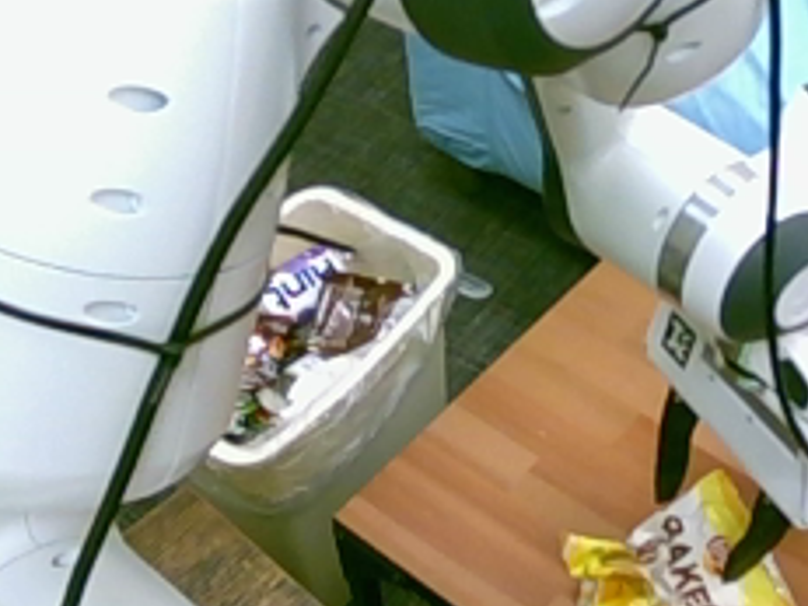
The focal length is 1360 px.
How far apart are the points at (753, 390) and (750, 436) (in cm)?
3.0
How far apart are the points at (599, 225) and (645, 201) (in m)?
0.036
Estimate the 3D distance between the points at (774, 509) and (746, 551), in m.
0.046
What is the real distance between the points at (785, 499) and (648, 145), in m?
0.252
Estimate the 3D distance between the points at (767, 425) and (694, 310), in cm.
14.8
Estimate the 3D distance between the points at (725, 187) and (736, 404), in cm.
20.6
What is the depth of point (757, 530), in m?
0.906
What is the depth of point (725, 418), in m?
0.914
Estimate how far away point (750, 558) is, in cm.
92.5
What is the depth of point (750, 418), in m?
0.891
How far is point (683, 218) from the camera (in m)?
0.749
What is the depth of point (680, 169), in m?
0.762
